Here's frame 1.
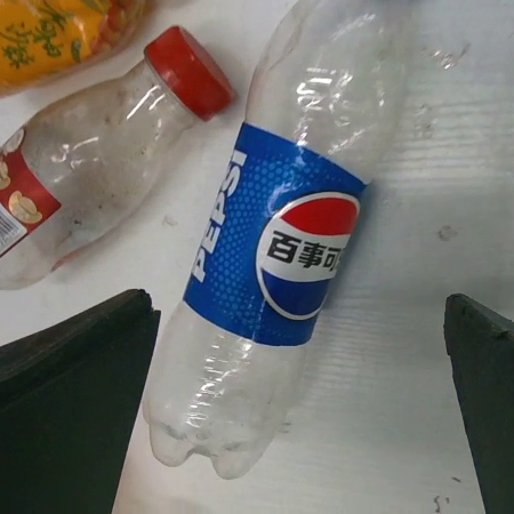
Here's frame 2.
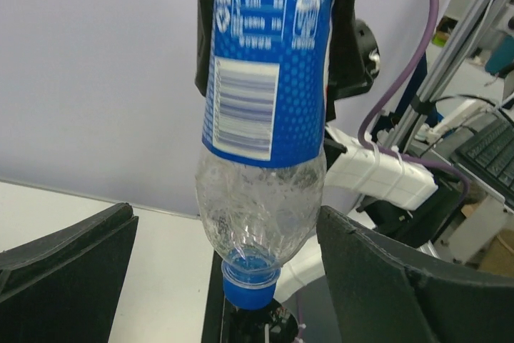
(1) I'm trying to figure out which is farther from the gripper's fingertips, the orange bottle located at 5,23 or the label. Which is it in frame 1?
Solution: the orange bottle
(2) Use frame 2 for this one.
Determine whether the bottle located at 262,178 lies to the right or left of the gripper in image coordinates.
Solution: right
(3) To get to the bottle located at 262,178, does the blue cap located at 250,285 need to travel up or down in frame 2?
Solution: up
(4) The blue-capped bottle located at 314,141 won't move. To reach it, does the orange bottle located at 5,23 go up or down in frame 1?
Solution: down
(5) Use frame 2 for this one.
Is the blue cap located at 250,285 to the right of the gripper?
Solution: yep
